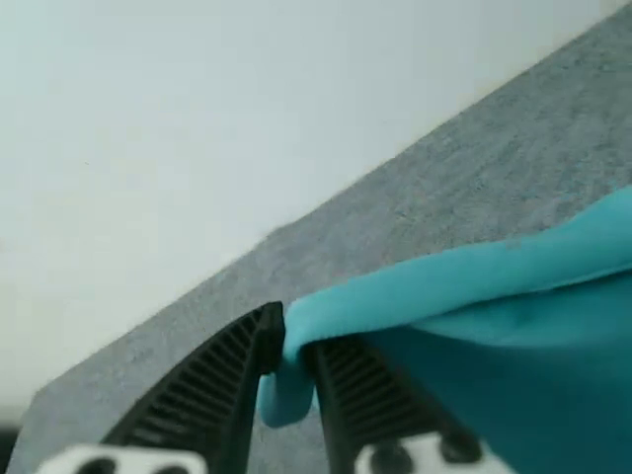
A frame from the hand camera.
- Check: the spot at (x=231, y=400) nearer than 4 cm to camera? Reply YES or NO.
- NO
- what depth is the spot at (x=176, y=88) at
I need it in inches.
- 15.5 in
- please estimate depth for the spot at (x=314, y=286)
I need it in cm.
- 40.0 cm
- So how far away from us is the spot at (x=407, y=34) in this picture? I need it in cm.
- 39.8 cm
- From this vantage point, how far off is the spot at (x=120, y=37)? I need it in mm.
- 366 mm
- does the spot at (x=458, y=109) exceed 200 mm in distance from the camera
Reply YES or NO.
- YES
